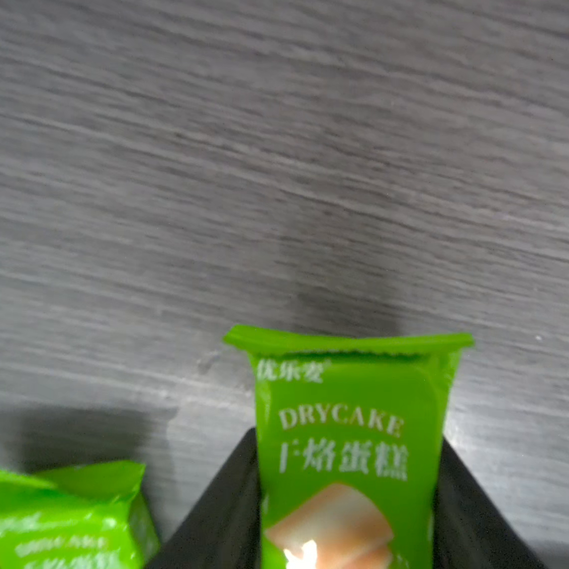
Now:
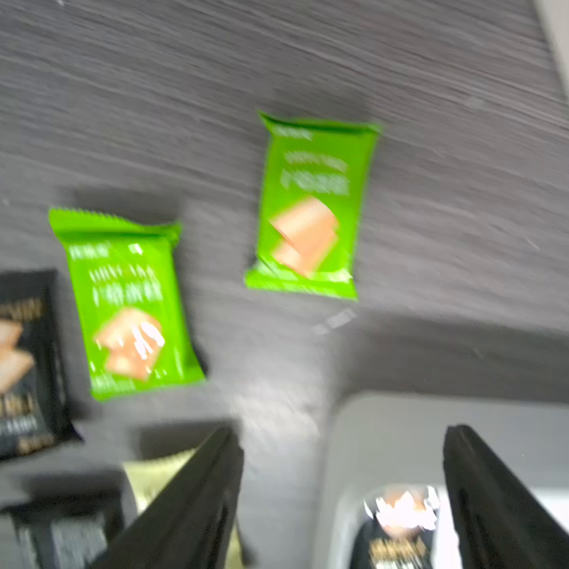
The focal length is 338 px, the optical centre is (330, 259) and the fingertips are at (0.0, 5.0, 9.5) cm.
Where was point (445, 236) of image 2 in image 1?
[538, 446]
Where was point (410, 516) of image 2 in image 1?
out of view
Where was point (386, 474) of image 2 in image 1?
out of view
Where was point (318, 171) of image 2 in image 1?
[348, 438]
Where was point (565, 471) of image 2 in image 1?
out of view
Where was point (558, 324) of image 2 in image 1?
out of view
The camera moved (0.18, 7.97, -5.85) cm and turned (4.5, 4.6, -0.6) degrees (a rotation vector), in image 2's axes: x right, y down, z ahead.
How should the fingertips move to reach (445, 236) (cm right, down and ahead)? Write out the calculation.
Same point in image 1: (538, 446)
Lens distortion: small
Without the rotation = (538, 446) rotated by (-4.5, -4.6, 0.6) degrees = (509, 475)
Shift in y = 475 − 236 = 239 px
Pixels from centre = 475 − 259 = 216 px
Depth = (focal length × move down − pixels from centre × move ahead) ÷ shift = (338 × 7.97 − 216 × (-5.85)) ÷ 239 = (2693.86 − (-1263.6)) ÷ 239 = 3957.46 ÷ 239 = 16.6 cm
Right of the camera = (x − centre x) × depth ÷ focal length = (445 − 330) × 16.6 ÷ 338 = 5.6 cm
Down from the camera = (y − centre y) × depth ÷ focal length = (236 − 259) × 16.6 ÷ 338 = -1.1 cm
Offset = (right, down, depth) − fingertips = (5.6, -1.1, 16.6) − (0.0, 5.0, 9.5) = (5.6, -6.1, 7.1) cm
Would closing now pinch that exact spot? no
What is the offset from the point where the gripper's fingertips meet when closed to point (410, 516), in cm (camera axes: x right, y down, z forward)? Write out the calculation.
Same point in image 1: out of view, so can't triangulate
Depth by eye ≈ 16.0 cm
Right of the camera ≈ 3.8 cm
Down from the camera ≈ 11.4 cm
Offset = (right, down, depth) − fingertips = (3.8, 11.4, 16.0) − (0.0, 5.0, 9.5) = (3.8, 6.4, 6.5) cm
Would closing now pinch that exact spot? no
